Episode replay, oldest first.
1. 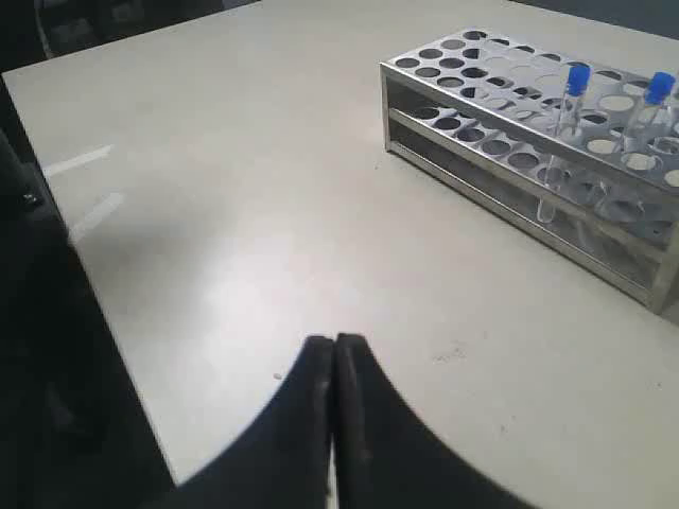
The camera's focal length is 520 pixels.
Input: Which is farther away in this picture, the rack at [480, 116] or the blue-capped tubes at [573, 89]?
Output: The rack.
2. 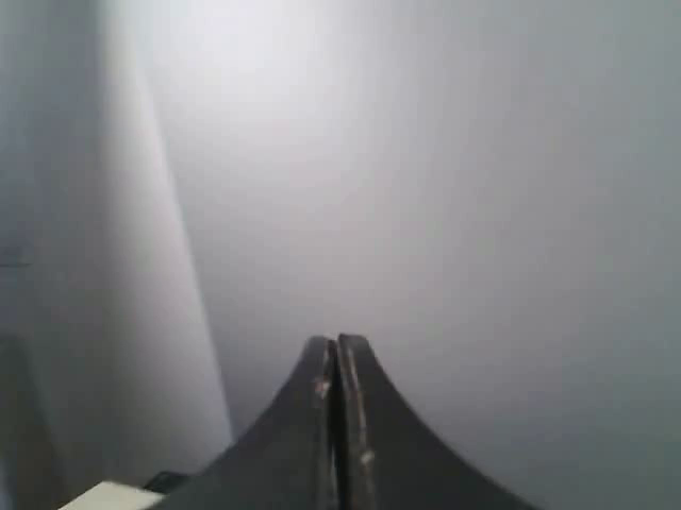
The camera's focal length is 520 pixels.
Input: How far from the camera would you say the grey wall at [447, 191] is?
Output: Approximately 858 millimetres.
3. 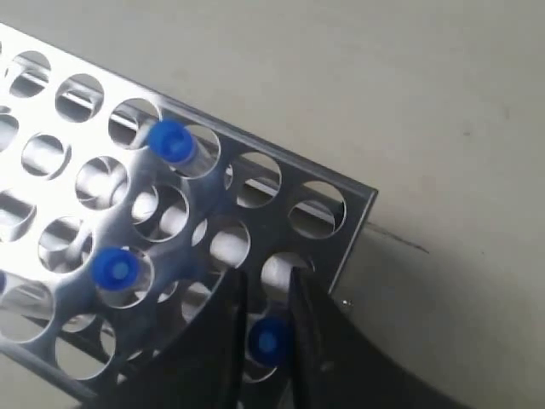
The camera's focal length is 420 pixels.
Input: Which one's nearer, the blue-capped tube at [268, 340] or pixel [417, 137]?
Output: The blue-capped tube at [268, 340].
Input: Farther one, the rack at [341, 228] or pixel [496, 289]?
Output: Pixel [496, 289].
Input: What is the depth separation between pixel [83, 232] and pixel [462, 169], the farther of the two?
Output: Approximately 82 millimetres.
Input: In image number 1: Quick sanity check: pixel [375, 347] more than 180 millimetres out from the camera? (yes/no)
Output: Yes.
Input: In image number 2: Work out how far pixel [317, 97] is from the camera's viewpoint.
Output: Approximately 915 millimetres.
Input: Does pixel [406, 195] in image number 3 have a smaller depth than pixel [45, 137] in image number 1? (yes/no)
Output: Yes.
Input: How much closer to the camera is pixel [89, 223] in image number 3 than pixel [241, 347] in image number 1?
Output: 173 millimetres.
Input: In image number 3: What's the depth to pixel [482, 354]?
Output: Approximately 216 millimetres.
